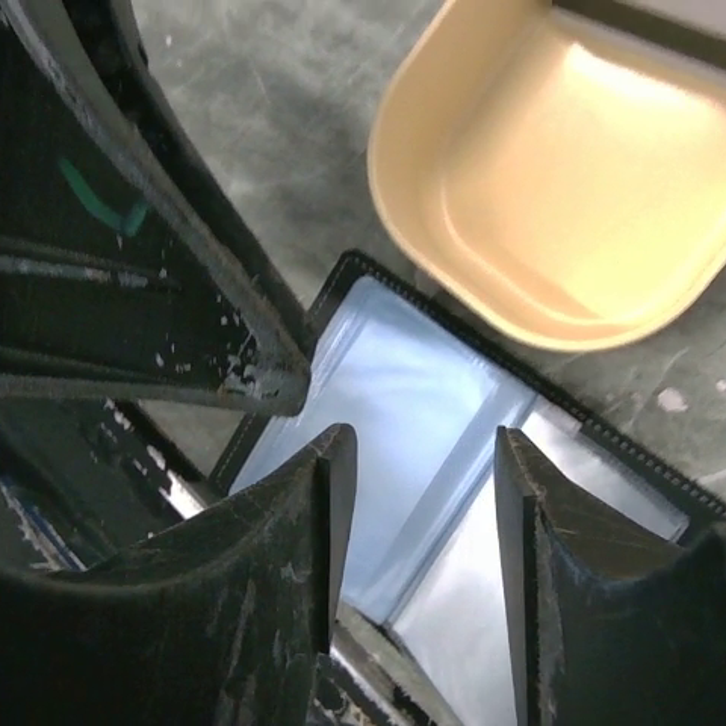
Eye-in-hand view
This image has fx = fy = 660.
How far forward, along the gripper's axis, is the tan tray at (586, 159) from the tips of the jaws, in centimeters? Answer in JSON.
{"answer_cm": 10.1}
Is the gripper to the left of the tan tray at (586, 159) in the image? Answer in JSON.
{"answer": true}
